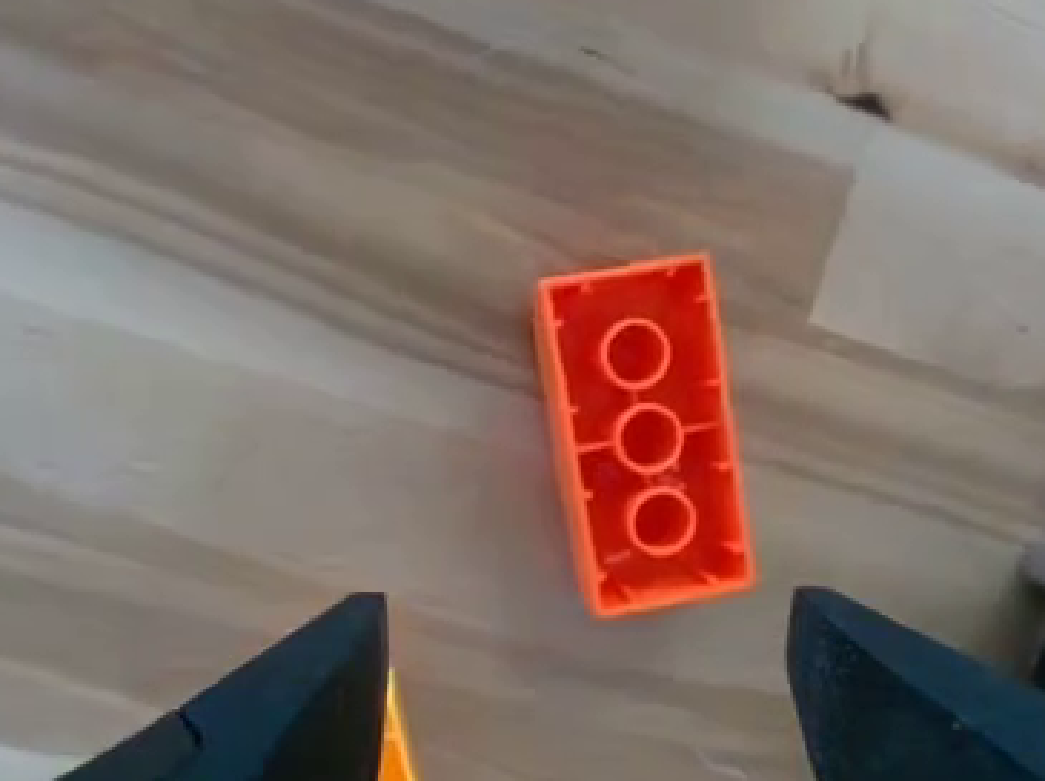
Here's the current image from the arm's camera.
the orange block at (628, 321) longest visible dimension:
6 centimeters.
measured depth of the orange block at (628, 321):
17 centimeters.
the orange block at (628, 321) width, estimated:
3 centimeters.
